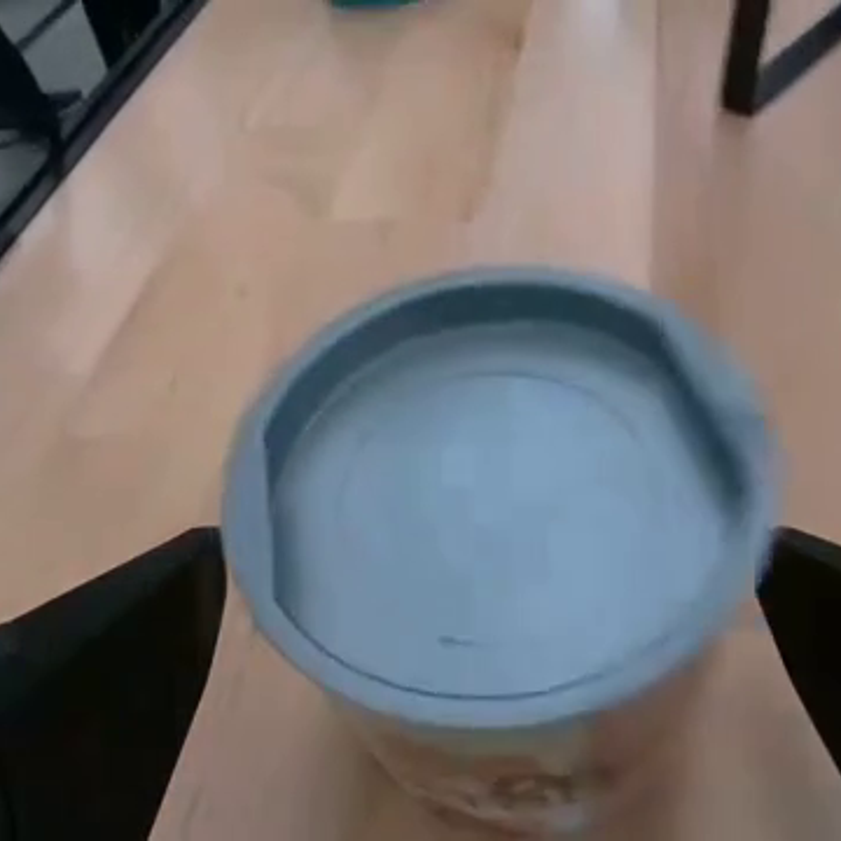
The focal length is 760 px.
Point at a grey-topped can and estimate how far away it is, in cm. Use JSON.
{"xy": [501, 482], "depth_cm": 8.9}
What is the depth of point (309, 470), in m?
0.096
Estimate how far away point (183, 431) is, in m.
0.174
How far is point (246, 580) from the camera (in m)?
0.082
